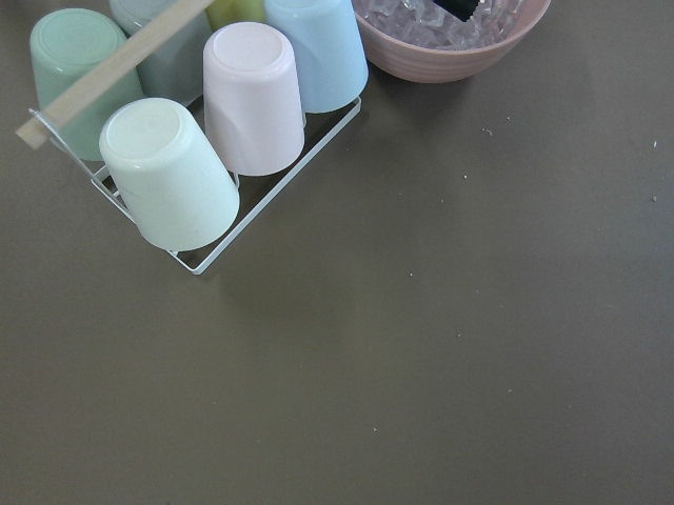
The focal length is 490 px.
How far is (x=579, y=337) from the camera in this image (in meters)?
0.42

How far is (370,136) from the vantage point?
1.543 ft

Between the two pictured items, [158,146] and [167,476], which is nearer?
[158,146]

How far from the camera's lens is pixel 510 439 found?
15.53 inches

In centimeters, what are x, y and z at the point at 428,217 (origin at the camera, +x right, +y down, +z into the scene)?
(8.3, -3.5, 44.8)

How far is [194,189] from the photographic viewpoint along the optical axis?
1.006 ft

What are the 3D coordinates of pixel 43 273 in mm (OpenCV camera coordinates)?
(-251, 15, 419)

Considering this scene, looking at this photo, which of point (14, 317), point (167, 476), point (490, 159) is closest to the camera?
point (167, 476)

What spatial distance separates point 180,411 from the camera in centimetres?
39.0

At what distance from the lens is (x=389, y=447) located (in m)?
0.39

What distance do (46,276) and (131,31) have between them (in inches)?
8.74

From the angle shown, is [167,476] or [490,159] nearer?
[167,476]

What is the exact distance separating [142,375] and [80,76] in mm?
229

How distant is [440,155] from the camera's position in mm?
468

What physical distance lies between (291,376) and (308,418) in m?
0.04

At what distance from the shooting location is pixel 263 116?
323 mm

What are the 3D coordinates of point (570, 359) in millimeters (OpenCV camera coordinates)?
(197, 88, 415)

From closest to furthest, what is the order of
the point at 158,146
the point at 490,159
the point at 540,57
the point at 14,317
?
1. the point at 158,146
2. the point at 14,317
3. the point at 490,159
4. the point at 540,57

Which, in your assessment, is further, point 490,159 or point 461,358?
point 490,159

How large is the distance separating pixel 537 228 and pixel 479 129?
11.1cm

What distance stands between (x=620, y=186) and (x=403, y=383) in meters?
0.28

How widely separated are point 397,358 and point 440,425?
6.3cm

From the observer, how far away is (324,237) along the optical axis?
1.439 feet
